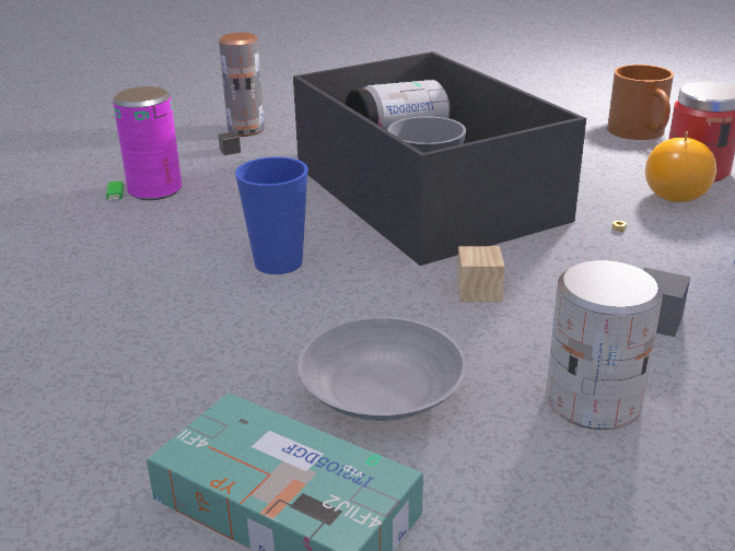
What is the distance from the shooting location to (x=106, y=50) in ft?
5.33

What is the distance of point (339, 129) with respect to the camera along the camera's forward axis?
0.98 m

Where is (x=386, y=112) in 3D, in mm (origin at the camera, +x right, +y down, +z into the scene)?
(22, -192, 1025)

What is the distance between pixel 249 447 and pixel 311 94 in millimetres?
542

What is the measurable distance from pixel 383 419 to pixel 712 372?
0.28 m

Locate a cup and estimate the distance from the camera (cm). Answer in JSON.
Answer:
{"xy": [275, 211], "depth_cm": 83.4}

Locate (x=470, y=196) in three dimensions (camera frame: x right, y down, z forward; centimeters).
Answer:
(10.4, -8.0, 87.9)

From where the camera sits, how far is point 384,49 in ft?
5.22

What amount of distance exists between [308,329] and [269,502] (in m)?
0.26

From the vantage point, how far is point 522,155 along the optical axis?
88.9 centimetres

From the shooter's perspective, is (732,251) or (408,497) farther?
(732,251)

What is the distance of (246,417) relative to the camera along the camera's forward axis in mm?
622

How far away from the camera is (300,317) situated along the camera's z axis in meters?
0.81

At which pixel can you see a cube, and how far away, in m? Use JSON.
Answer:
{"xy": [480, 273], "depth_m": 0.809}

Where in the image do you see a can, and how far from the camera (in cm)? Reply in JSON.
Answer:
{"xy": [242, 83], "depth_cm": 117.6}

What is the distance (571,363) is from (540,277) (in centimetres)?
23.2

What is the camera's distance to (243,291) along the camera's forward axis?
0.85 m

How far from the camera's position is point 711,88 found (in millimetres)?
1038

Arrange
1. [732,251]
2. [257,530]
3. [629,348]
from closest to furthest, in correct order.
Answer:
[257,530] → [629,348] → [732,251]

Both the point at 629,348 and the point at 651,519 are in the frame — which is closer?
the point at 651,519
